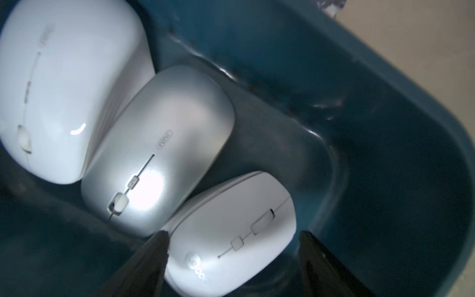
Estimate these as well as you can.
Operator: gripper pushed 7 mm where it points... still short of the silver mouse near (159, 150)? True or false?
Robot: true
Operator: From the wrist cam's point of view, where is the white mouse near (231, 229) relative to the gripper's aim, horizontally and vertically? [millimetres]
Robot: 3 mm to the left, then 4 mm up
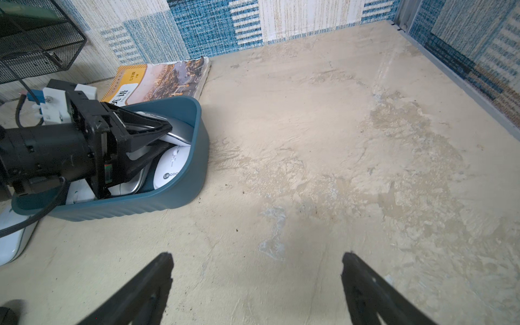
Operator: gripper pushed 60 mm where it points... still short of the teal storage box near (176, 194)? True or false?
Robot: true
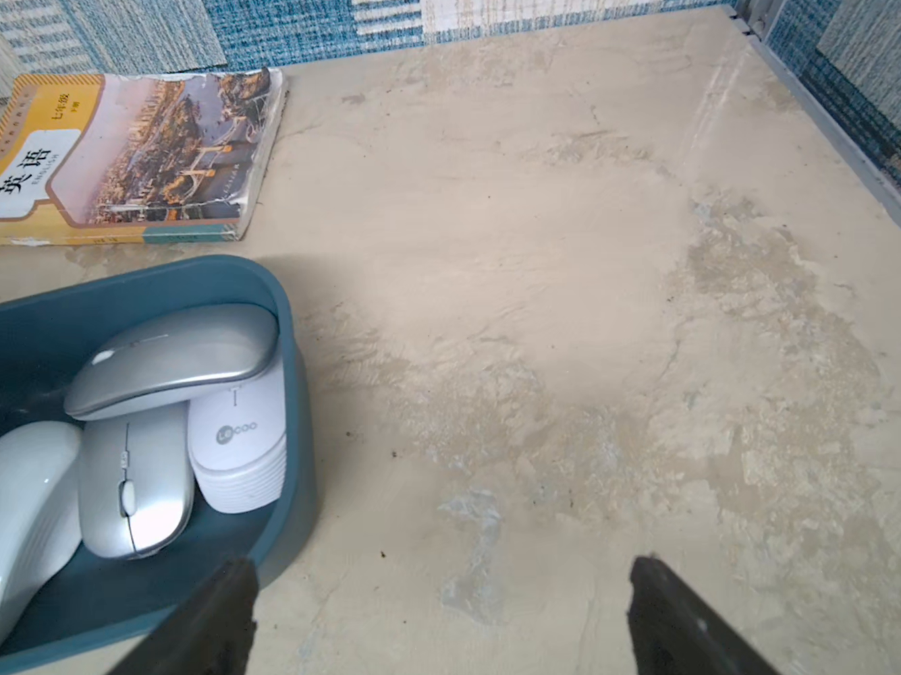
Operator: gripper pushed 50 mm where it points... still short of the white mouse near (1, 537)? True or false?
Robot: true
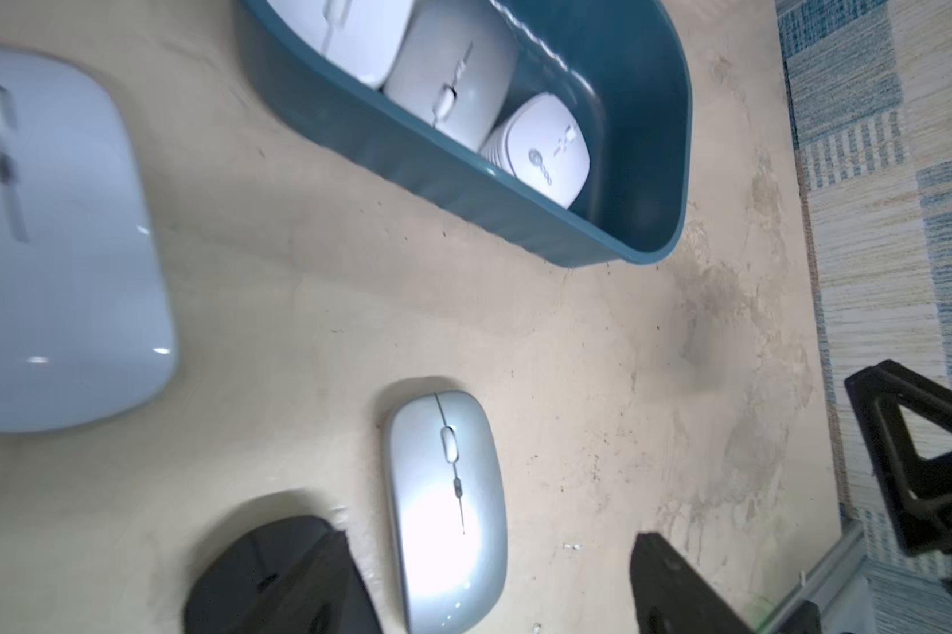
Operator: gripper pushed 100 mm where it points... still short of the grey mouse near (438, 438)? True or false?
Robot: false
